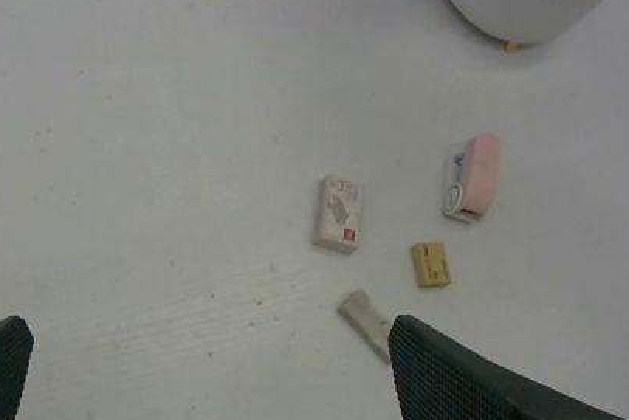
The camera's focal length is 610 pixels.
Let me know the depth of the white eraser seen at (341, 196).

44.5 centimeters.

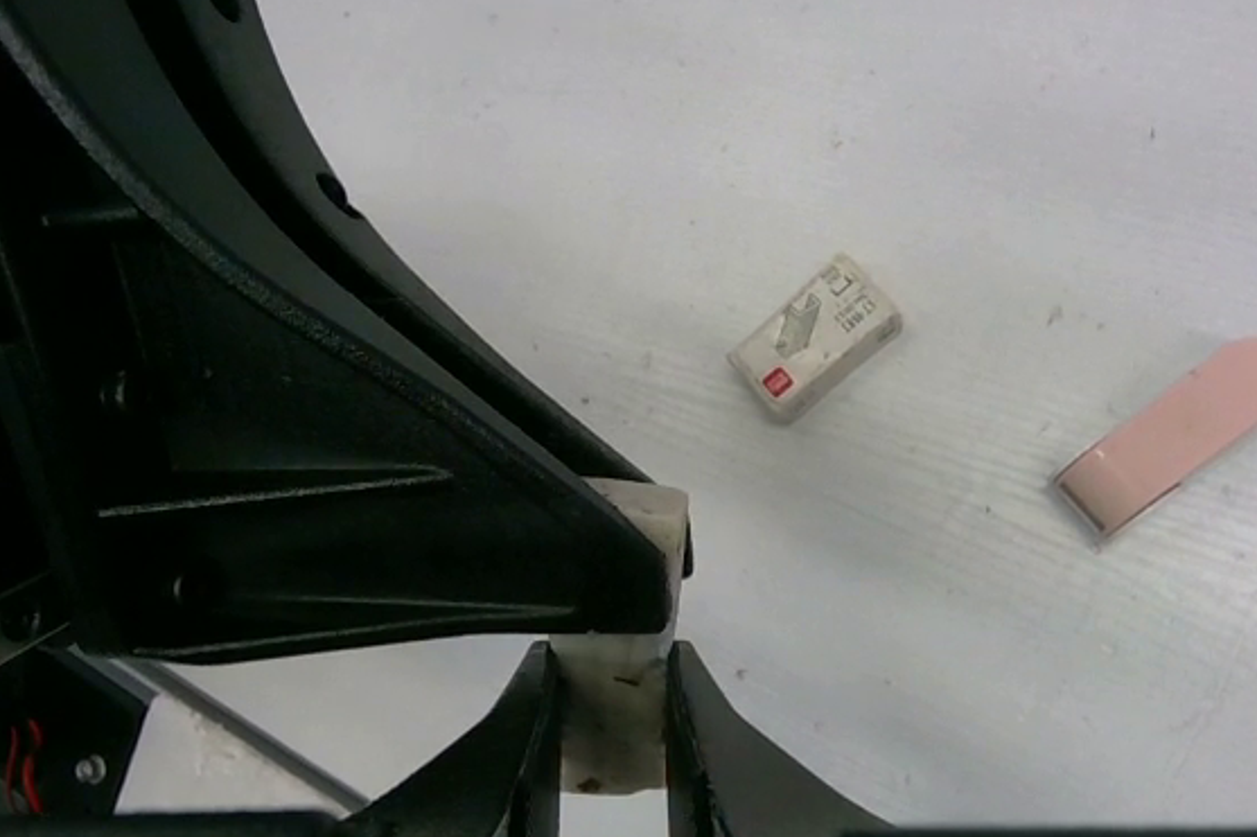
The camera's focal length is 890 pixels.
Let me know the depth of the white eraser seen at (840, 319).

30.2 centimeters.

